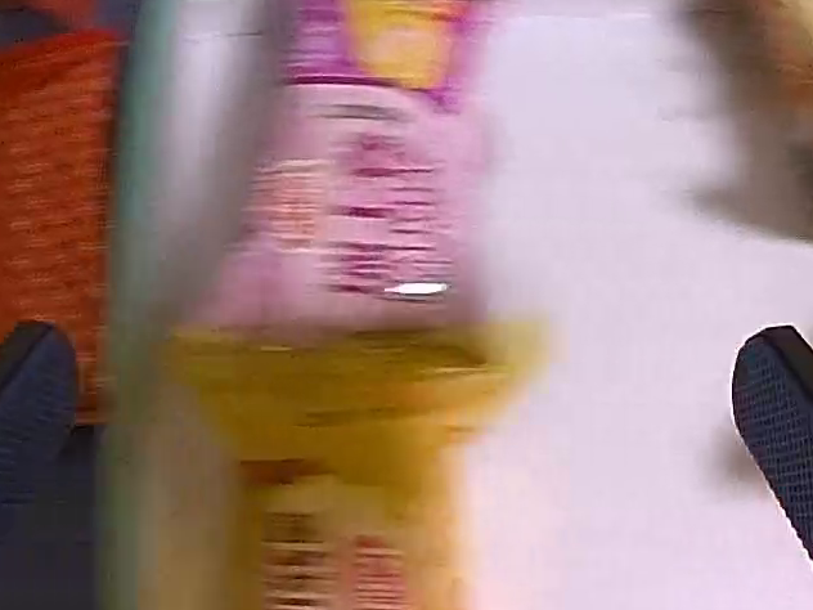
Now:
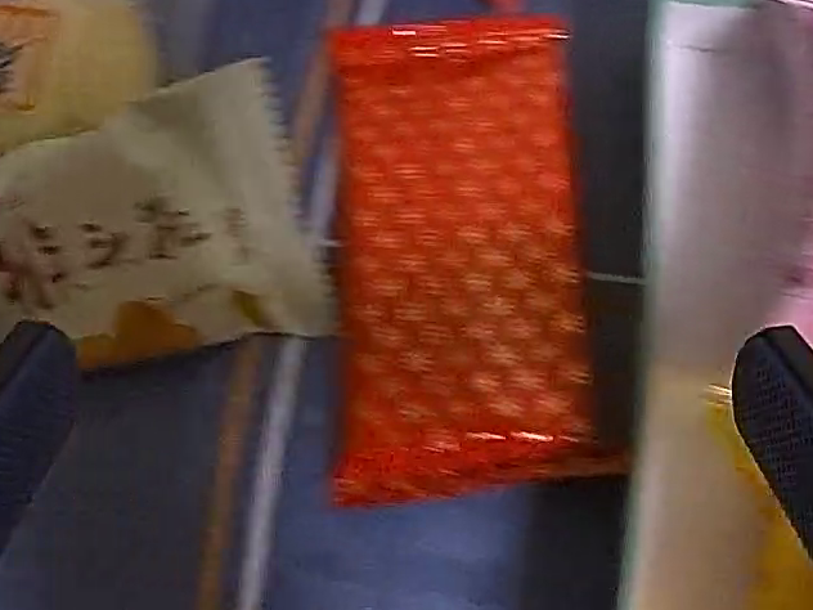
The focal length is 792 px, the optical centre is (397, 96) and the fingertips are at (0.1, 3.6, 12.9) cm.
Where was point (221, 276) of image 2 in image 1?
out of view
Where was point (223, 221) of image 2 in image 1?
out of view
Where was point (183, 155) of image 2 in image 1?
out of view
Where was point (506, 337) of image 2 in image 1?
[43, 307]
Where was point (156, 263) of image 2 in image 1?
out of view
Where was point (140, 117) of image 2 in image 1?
out of view
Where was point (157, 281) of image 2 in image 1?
out of view
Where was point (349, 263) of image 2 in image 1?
out of view
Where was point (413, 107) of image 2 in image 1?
out of view
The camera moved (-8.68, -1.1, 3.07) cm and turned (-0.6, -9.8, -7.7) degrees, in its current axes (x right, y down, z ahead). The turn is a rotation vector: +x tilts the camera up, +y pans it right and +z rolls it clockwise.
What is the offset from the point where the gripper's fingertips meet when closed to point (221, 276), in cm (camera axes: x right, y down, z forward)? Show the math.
In image 1: out of view, so can't triangulate
Depth: about 16.9 cm
Right of the camera: about -3.9 cm
Down from the camera: about 4.0 cm
From the fingertips = (right, down, depth) - fingertips = (-3.9, 4.0, 16.9) - (0.1, 3.6, 12.9) = (-4.0, 0.4, 4.0) cm
If I closed now, would that point be between the fingertips? no
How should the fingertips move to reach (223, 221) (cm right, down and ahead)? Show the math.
In image 1: out of view, so can't triangulate
Depth: about 16.8 cm
Right of the camera = (x - centre x) * depth / focal length = (223 - 397) * 16.8 / 792 = -3.7 cm
Down from the camera = (y - centre y) * depth / focal length = (221 - 96) * 16.8 / 792 = 2.7 cm
From the fingertips = (right, down, depth) - fingertips = (-3.7, 2.7, 16.8) - (0.1, 3.6, 12.9) = (-3.8, -0.9, 3.9) cm
If I closed now, would that point be between the fingertips? no
